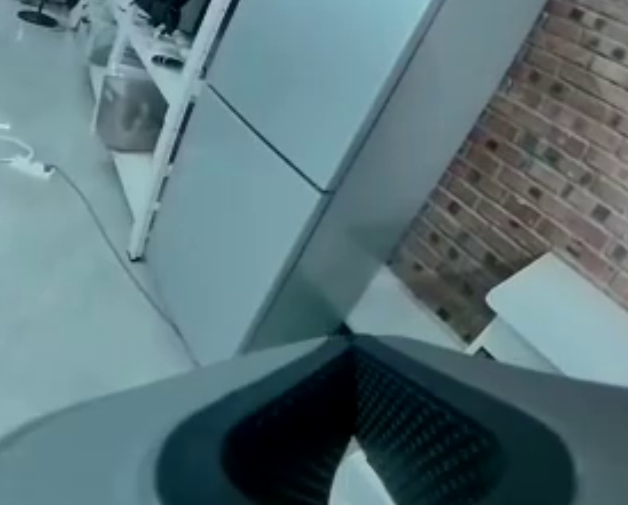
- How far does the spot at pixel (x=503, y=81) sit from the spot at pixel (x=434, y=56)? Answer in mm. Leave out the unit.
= 509
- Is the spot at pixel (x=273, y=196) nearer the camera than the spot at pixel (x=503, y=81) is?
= Yes
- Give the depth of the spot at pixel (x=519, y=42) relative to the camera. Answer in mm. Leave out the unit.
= 728
